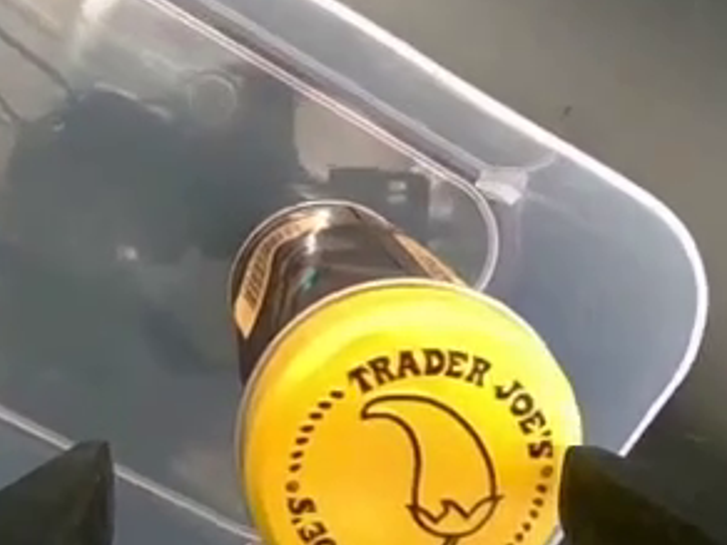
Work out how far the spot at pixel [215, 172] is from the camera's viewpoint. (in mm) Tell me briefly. Approximately 209 millimeters.
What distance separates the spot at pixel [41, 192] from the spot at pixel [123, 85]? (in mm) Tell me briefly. About 35 millimeters, straight-line.
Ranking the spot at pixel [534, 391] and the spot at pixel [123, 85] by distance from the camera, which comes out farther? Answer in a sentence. The spot at pixel [123, 85] is deeper.
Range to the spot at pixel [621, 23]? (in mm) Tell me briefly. 217 millimeters or so.
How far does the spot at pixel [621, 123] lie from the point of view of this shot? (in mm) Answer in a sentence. I'd say 223 millimeters.
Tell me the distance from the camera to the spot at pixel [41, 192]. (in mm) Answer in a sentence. That's 204 millimeters.
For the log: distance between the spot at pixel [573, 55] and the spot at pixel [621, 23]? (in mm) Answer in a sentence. It comes to 14 millimeters.
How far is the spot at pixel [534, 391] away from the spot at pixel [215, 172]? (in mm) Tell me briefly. About 125 millimeters.
